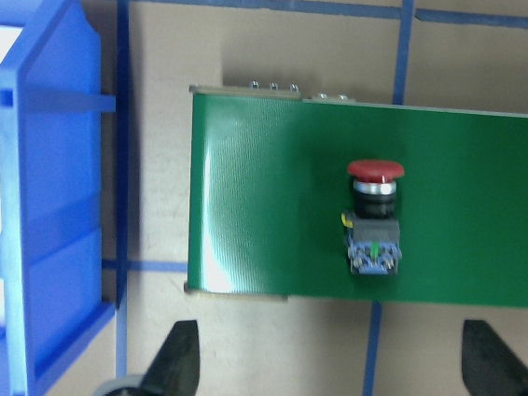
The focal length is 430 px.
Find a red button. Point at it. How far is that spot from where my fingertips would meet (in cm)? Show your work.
Where the fingertips would meet: at (334, 328), depth: about 16.0 cm
Red button: at (368, 171), depth: about 30.6 cm
Forward = object depth - fingertip depth = 30.6 - 16.0 = 14.6 cm
Right of the fingertips: about 3.5 cm
Down from the fingertips: about -5.9 cm
Distance = sqrt(forward^2 + right^2 + down^2) = sqrt(14.6^2 + 3.5^2 + (-5.9)^2) = 16.1 cm
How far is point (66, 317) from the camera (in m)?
0.333
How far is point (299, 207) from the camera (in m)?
0.321
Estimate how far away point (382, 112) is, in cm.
31.1
